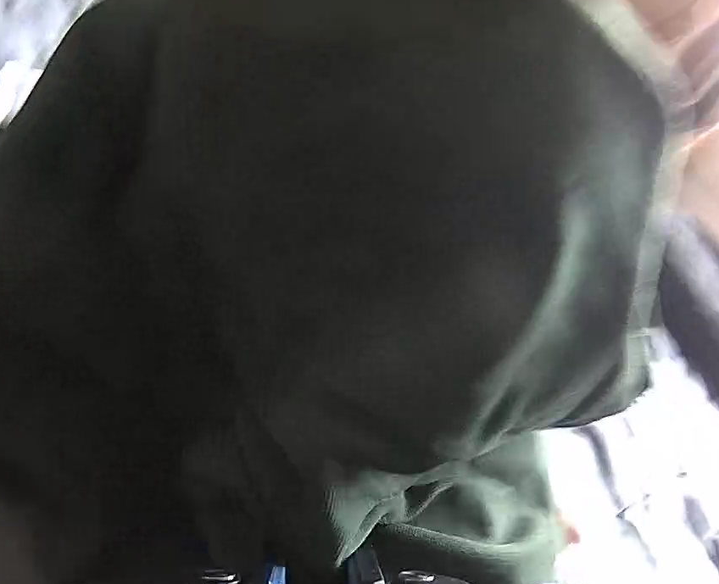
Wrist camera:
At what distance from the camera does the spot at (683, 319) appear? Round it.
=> About 61 centimetres from the camera.
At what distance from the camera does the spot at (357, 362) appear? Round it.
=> About 11 centimetres from the camera.
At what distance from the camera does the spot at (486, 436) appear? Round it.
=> About 12 centimetres from the camera.
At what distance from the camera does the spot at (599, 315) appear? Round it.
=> About 12 centimetres from the camera.
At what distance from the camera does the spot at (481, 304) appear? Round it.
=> About 11 centimetres from the camera.
